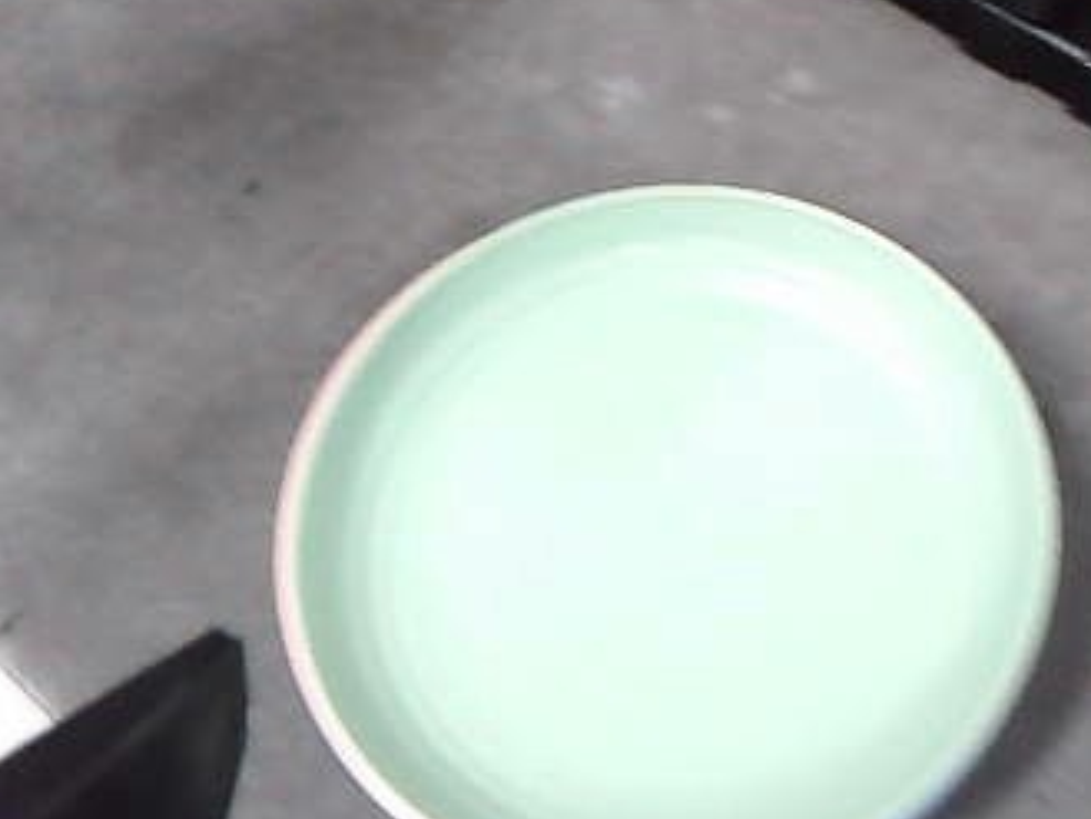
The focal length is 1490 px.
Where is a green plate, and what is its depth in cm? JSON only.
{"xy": [671, 505], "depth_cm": 42.6}
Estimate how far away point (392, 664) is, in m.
0.400
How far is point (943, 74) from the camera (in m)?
0.506
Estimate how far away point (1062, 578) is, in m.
0.416
